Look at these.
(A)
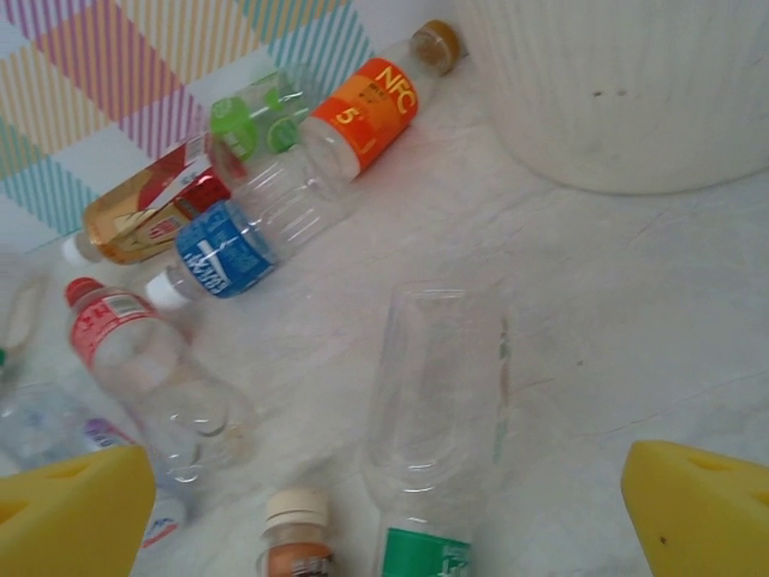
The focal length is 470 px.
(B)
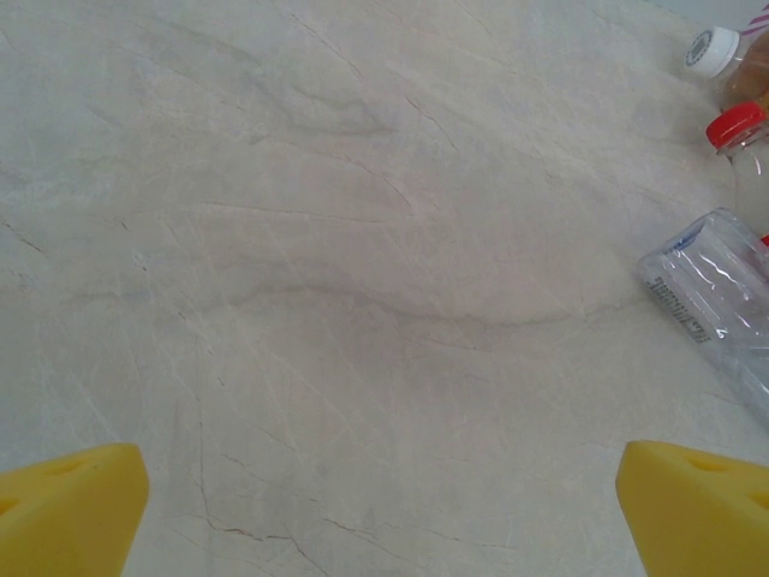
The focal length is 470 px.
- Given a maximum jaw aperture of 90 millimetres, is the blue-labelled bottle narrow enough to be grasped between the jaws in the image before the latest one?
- Yes
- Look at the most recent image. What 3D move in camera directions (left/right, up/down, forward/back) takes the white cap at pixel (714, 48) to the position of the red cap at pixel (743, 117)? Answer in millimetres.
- Right by 1 millimetre, down by 54 millimetres, back by 23 millimetres
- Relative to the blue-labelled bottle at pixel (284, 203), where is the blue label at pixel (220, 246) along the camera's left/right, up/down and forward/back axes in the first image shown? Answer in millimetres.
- Left by 45 millimetres, down by 30 millimetres, forward by 1 millimetre
